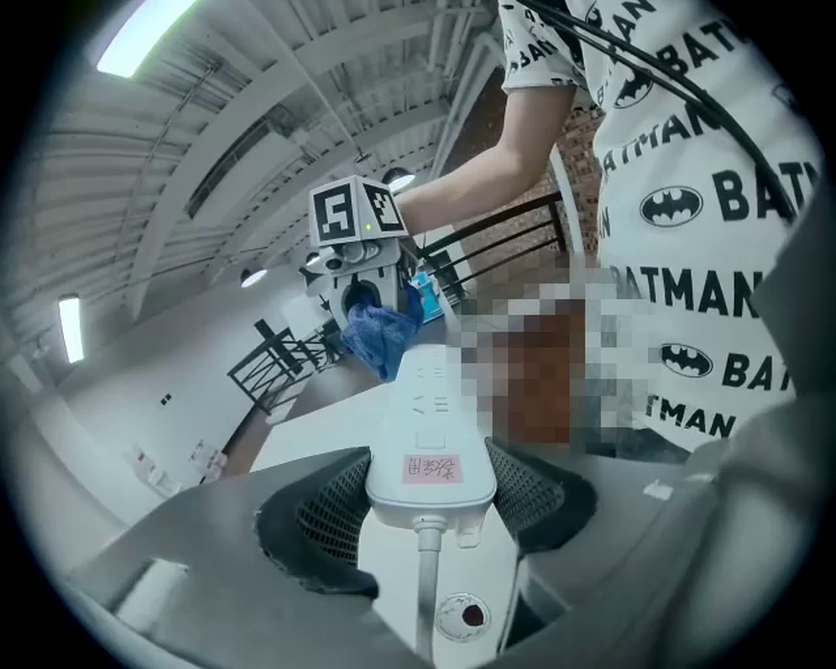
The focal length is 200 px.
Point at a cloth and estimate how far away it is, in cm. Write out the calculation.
Position in the image: (379, 335)
Endpoints: (349, 310), (410, 340)
Apparent span = √((410 - 349)² + (340 - 310)²) = 68 px
Actual span ≈ 7.3 cm
Depth = focal length · actual span / apparent span = 200 · 7.3 / 68 = 21.5 cm
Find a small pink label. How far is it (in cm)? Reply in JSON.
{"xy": [419, 468], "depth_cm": 8.9}
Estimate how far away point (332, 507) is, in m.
0.063
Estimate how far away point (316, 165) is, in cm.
222.5
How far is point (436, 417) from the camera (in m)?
0.116
